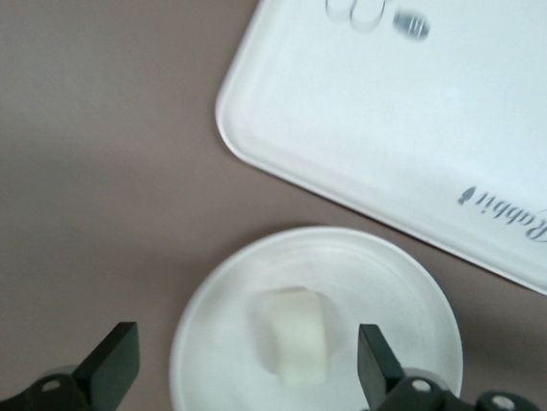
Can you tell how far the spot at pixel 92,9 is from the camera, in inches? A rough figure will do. 10 inches
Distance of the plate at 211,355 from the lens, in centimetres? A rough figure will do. 25 centimetres
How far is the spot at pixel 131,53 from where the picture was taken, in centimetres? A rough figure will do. 25 centimetres
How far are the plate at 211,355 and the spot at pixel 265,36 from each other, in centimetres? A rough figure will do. 22 centimetres
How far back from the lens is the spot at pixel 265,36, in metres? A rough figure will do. 0.25 metres
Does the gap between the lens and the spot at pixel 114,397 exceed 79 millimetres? yep
